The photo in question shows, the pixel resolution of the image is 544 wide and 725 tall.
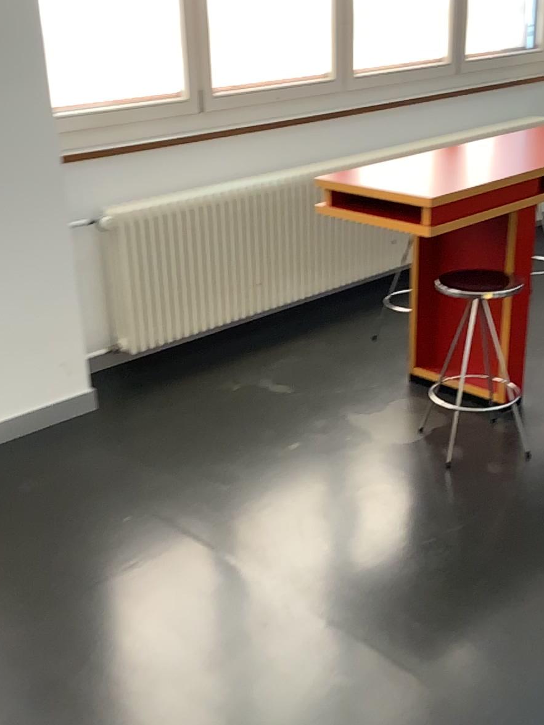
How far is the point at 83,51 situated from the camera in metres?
3.90

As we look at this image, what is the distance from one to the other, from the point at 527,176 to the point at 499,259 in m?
0.30

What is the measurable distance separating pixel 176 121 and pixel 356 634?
2.47m

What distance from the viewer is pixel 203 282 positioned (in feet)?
14.0

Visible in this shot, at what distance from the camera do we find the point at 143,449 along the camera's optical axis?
3470 millimetres

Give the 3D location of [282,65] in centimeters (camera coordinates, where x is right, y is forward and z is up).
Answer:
(5, 460, 138)

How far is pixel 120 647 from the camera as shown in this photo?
242cm

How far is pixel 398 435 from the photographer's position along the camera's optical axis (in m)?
3.51

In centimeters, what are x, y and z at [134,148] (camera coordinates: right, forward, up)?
(-56, 404, 87)

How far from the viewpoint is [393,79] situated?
4982mm

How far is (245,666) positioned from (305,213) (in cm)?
258

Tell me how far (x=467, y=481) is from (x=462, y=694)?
1.04 meters

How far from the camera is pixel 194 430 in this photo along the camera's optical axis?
359 centimetres

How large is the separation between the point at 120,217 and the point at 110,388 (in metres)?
0.68

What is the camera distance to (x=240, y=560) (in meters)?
2.79

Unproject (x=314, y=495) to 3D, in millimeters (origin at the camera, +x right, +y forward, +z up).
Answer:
(136, 3125, -424)

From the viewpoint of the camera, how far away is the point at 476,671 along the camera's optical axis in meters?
2.29
